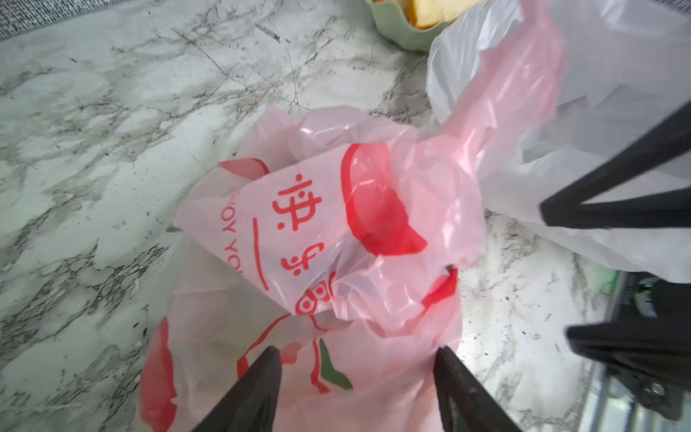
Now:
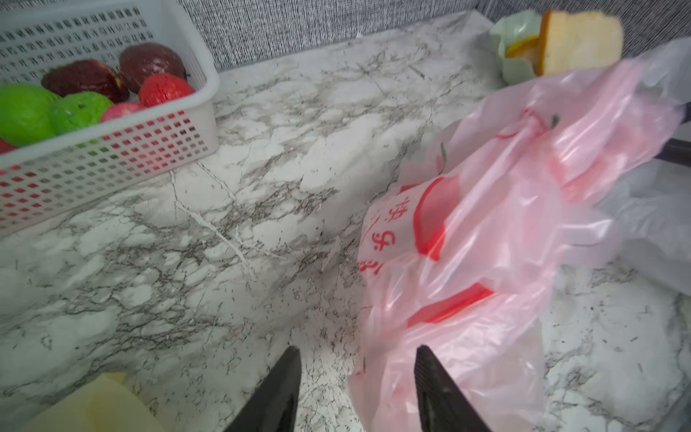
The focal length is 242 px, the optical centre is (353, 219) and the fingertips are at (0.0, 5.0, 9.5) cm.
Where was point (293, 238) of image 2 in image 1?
[90, 360]
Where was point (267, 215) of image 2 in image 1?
[30, 336]
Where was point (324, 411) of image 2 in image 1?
out of view
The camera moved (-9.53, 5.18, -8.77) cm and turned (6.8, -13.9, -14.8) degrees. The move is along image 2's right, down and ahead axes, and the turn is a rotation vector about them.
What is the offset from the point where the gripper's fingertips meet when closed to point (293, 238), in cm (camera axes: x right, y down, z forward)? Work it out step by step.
Same point in image 1: (90, 360)
Lens distortion: small
With the camera's turn undone = (90, 360) rotated by (-6.8, 13.9, 14.8) degrees = (159, 310)
Parallax in x = 159 − 293 = -134 px
Pixels from centre = 159 − 353 = -194 px
Depth = (focal length × move right − pixels from centre × move ahead) / parallax = (242 × (-9.53) − (-194) × (-8.77)) / (-134) = (-2306.26 − 1701.38) / (-134) = -4007.64 / (-134) = 29.9 cm
Right of the camera = (x − centre x) × depth / focal length = (293 − 353) × 29.9 / 242 = -7.4 cm
Down from the camera = (y − centre y) × depth / focal length = (238 − 219) × 29.9 / 242 = 2.3 cm
From the fingertips = (right, down, depth) − fingertips = (-7.4, 2.3, 29.9) − (0.0, 5.0, 9.5) = (-7.4, -2.7, 20.4) cm
Is that point where the fingertips would close? no
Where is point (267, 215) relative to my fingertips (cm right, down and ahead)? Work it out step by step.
Same point in image 1: (30, 336)
Lens distortion: small
With the camera's turn undone = (30, 336) rotated by (-6.8, 13.9, 14.8) degrees = (130, 275)
Parallax in x = 130 − 267 = -137 px
Pixels from centre = 130 − 353 = -223 px
Depth = (focal length × move right − pixels from centre × move ahead) / parallax = (242 × (-9.53) − (-223) × (-8.77)) / (-137) = (-2306.26 − 1955.71) / (-137) = -4261.97 / (-137) = 31.1 cm
Right of the camera = (x − centre x) × depth / focal length = (267 − 353) × 31.1 / 242 = -11.1 cm
Down from the camera = (y − centre y) × depth / focal length = (215 − 219) × 31.1 / 242 = -0.5 cm
From the fingertips = (right, down, depth) − fingertips = (-11.1, -0.5, 31.1) − (0.0, 5.0, 9.5) = (-11.1, -5.5, 21.6) cm
Is that point where the fingertips would close? no
